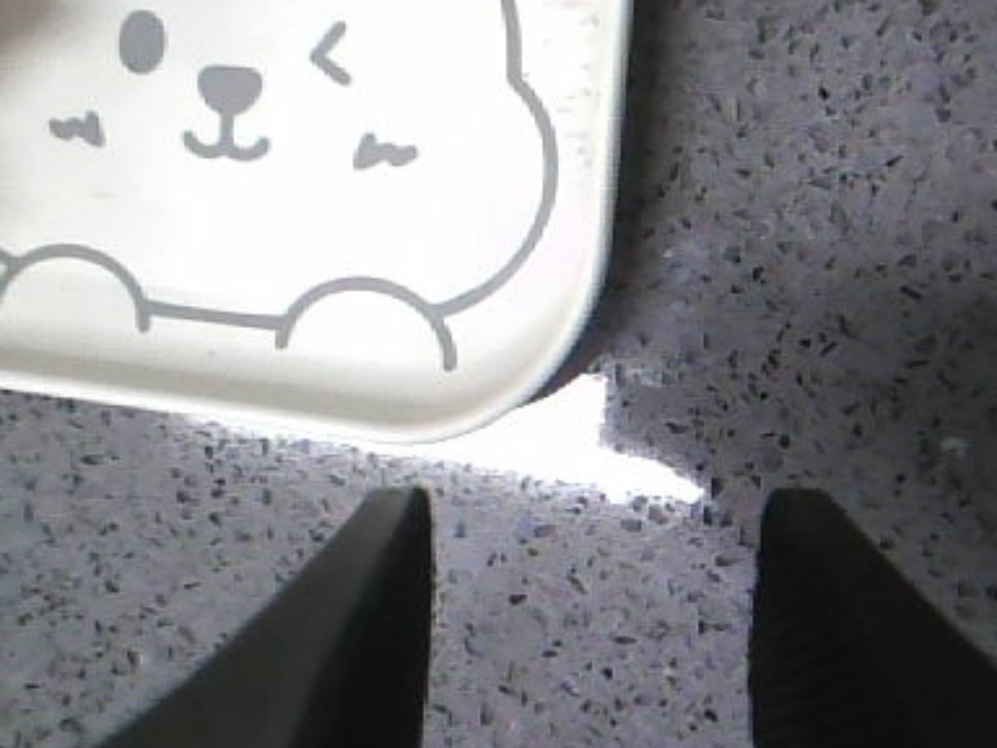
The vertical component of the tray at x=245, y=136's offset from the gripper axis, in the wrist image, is 1.3cm up.
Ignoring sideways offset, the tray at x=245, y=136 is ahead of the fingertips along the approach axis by 10.9cm.
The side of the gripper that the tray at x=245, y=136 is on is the left.
